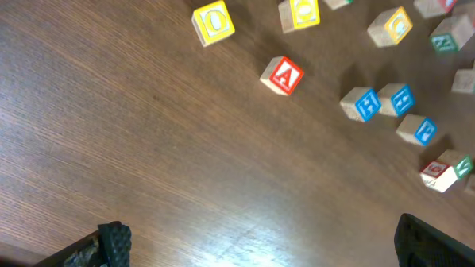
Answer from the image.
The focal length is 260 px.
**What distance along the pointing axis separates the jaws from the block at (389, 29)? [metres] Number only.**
0.252

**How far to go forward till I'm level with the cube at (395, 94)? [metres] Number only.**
0.242

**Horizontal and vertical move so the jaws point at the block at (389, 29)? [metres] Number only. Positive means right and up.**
(0.156, 0.061)

